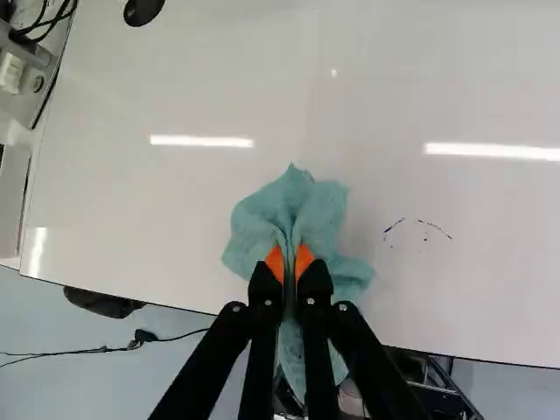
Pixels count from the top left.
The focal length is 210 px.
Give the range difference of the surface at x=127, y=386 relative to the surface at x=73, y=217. The surface at x=127, y=386 is farther from the camera than the surface at x=73, y=217 by 82.0 cm.
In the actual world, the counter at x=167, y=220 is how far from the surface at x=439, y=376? The counter at x=167, y=220 and the surface at x=439, y=376 are 98.9 cm apart.
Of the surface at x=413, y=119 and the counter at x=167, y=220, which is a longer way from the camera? Of the surface at x=413, y=119 and the counter at x=167, y=220, the one farther from the camera is the counter at x=167, y=220.
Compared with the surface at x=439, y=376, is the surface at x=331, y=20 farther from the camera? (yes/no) No.
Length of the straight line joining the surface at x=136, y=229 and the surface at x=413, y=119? A string stretched from the surface at x=136, y=229 to the surface at x=413, y=119 would measure 38.7 cm.
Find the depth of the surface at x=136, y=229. The surface at x=136, y=229 sits 29.5 cm from the camera.
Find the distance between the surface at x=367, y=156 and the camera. The distance between the camera and the surface at x=367, y=156 comes out to 24.5 cm.
